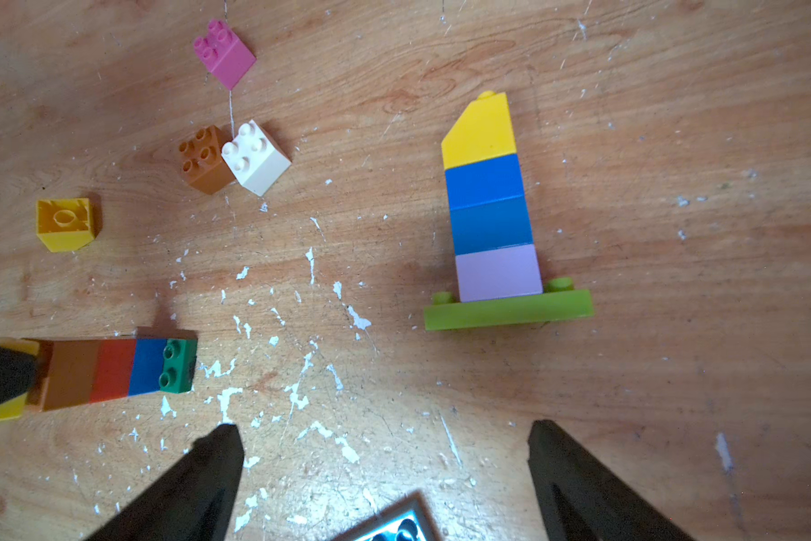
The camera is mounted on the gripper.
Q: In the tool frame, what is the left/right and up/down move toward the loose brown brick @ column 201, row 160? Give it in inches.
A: left 5.0 in and up 2.1 in
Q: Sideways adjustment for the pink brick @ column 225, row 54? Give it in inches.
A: left 4.7 in
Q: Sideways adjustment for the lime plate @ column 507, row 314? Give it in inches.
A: right 1.9 in
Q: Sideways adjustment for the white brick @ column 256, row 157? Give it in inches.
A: left 3.3 in
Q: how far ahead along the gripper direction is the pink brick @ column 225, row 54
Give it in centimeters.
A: 20.3 cm
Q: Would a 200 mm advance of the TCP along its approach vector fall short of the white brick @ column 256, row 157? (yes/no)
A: no
